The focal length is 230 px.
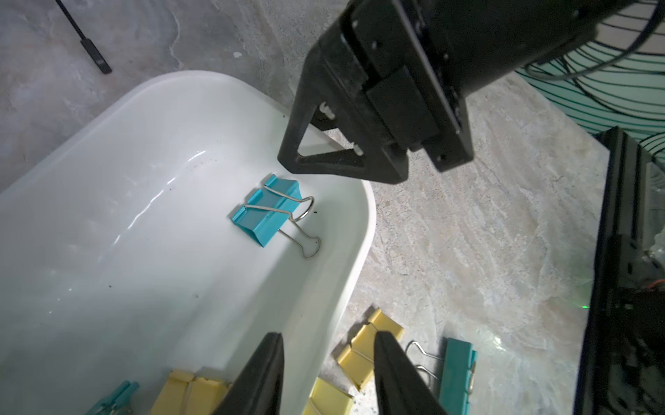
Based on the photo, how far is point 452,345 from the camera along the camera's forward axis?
0.19 meters

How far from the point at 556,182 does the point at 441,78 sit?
1.120 feet

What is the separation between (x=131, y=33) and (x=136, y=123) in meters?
0.15

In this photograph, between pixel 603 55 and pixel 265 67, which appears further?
pixel 603 55

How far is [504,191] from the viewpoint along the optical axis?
0.28 meters

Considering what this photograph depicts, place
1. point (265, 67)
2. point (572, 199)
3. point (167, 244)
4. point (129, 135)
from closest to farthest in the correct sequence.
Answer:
point (129, 135) < point (167, 244) < point (265, 67) < point (572, 199)

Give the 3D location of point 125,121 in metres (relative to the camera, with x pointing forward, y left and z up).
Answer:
(0.134, 0.117, 0.049)

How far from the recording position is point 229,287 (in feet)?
0.57

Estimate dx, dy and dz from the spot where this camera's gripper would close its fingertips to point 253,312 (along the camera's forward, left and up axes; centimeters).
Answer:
(7.6, 5.5, -1.9)

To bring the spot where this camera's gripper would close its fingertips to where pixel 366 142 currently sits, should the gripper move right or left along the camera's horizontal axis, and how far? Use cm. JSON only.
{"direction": "right", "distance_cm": 1.7}

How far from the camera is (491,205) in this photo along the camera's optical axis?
265mm

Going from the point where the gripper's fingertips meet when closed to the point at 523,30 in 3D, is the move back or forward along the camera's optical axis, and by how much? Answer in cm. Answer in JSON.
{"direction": "back", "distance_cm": 1.8}

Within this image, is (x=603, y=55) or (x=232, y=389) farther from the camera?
(x=603, y=55)

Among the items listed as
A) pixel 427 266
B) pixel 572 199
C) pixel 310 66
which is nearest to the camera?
pixel 310 66

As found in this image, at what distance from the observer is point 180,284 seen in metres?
0.17

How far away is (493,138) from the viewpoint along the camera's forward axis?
0.30 m

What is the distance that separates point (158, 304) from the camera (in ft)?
0.52

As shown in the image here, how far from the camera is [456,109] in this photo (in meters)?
0.09

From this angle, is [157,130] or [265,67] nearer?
[157,130]

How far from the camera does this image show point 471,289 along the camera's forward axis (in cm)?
22.4

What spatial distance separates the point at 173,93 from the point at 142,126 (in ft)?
0.09

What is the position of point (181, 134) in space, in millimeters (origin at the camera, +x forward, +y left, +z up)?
(168, 106, 52)

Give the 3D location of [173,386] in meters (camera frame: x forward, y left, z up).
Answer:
(0.139, 0.093, -0.098)

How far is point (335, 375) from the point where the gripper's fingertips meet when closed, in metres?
0.10

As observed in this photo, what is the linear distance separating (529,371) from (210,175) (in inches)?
12.85

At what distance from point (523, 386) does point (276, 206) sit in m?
0.26

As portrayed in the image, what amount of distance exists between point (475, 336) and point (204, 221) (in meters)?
0.25
